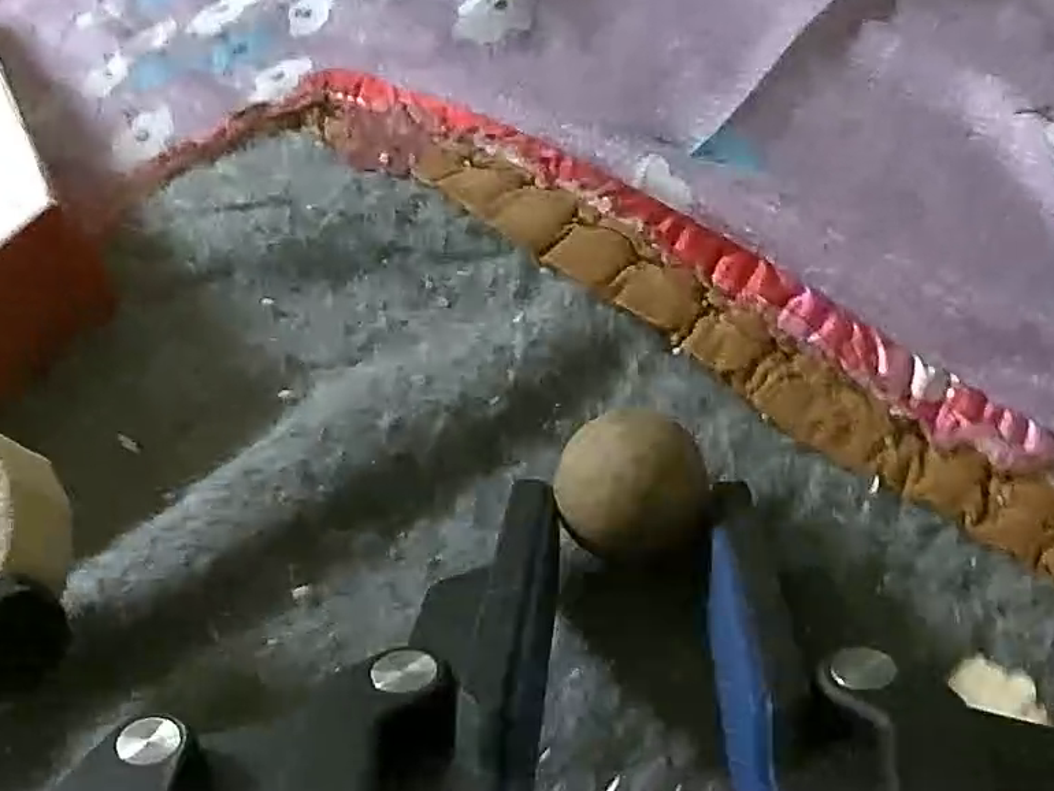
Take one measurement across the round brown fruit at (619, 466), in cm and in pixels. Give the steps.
Actual size: about 2.2 cm
Edges: (595, 418), (665, 554)
Apparent size = sqrt((665 - 595)^2 + (554 - 418)^2) = 153 px
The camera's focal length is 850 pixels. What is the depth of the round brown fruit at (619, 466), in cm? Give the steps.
Depth = focal length * actual size / apparent size = 850 * 2.2 / 153 = 12.2 cm
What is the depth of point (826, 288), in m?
0.153
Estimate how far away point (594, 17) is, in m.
0.223
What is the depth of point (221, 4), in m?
0.252
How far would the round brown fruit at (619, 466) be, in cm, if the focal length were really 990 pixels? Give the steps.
Depth = focal length * actual size / apparent size = 990 * 2.2 / 153 = 14.2 cm
